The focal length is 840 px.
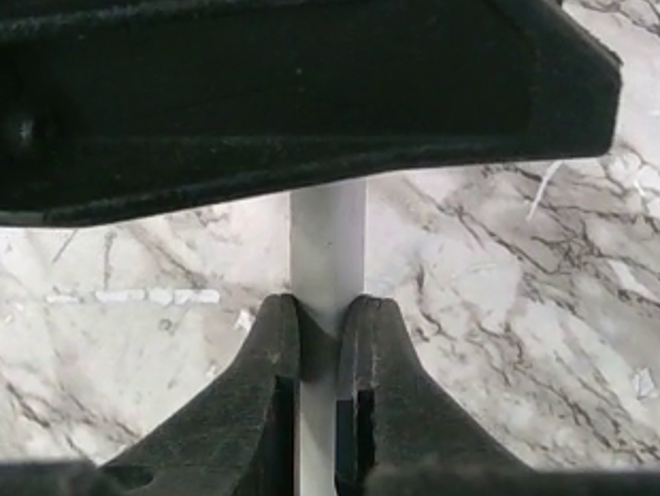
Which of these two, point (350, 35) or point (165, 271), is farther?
point (165, 271)

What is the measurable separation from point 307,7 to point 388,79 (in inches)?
0.53

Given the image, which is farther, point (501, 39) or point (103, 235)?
point (103, 235)

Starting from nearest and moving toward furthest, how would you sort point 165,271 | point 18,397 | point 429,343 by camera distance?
point 429,343 < point 165,271 < point 18,397

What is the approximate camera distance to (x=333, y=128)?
107 millimetres

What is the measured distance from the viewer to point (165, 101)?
106 millimetres

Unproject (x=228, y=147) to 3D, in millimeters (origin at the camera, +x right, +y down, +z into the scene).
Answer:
(-13, -13, 108)

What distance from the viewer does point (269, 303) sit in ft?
0.457

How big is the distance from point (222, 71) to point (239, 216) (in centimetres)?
25.8

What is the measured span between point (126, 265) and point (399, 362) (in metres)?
0.288

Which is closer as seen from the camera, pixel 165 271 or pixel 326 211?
pixel 326 211

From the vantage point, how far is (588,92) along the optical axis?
0.104m

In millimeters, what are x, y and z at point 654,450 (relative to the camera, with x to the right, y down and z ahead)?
(114, 71, 292)

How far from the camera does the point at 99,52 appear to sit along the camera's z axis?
0.102 m

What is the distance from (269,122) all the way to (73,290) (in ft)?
0.997

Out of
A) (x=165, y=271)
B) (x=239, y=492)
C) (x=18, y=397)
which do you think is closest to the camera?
(x=239, y=492)

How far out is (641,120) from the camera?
30.0cm

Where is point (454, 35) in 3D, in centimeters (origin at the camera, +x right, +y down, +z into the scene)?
(1.5, -2.6, 10.0)

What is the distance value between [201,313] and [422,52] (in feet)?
0.903

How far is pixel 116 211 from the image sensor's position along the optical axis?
10.3 cm

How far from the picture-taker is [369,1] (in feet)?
0.321

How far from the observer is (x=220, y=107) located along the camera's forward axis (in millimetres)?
106

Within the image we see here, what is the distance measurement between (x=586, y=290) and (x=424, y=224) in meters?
0.067
